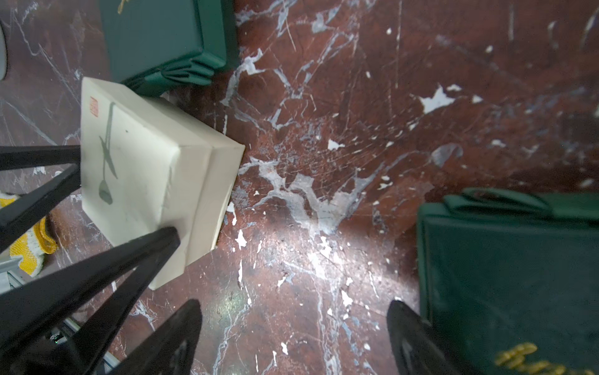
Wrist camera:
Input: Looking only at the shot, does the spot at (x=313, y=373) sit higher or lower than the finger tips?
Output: Lower.
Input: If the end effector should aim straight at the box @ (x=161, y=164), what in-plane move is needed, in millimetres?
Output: 63 mm to the left and 52 mm up.
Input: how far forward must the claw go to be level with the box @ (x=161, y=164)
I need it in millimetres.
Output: 31 mm.
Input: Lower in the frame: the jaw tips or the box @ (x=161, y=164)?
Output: The jaw tips.
